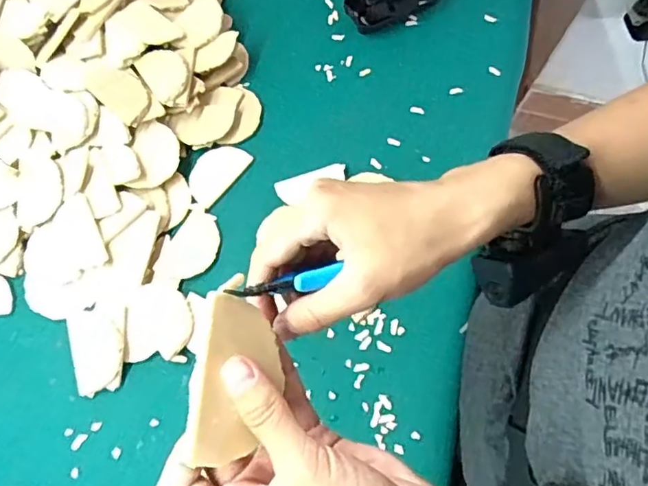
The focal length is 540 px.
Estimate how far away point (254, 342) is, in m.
0.240
